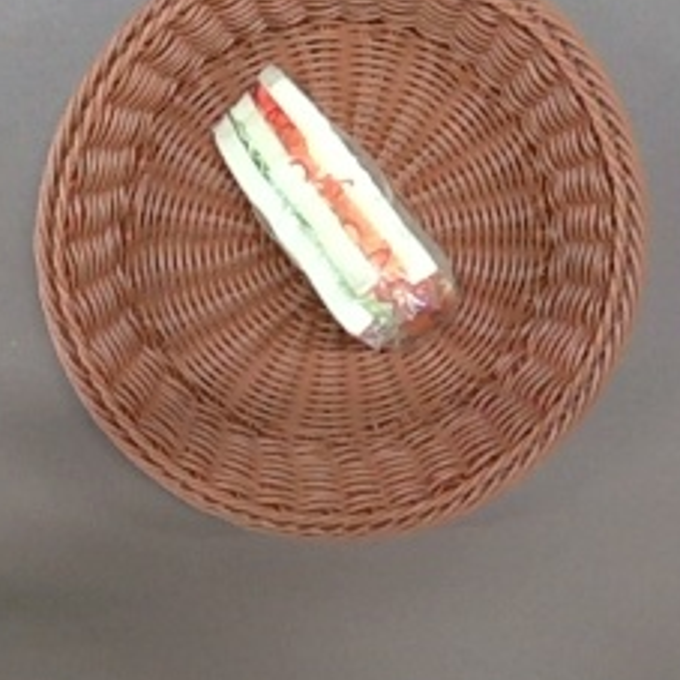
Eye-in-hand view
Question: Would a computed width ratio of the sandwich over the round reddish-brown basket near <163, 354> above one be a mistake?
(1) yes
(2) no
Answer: (1)

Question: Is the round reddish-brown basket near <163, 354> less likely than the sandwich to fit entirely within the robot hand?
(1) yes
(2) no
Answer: (1)

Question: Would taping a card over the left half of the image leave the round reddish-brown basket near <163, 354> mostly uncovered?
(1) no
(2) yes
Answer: (1)

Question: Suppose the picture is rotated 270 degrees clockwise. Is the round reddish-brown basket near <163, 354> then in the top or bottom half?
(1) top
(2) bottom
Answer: (2)

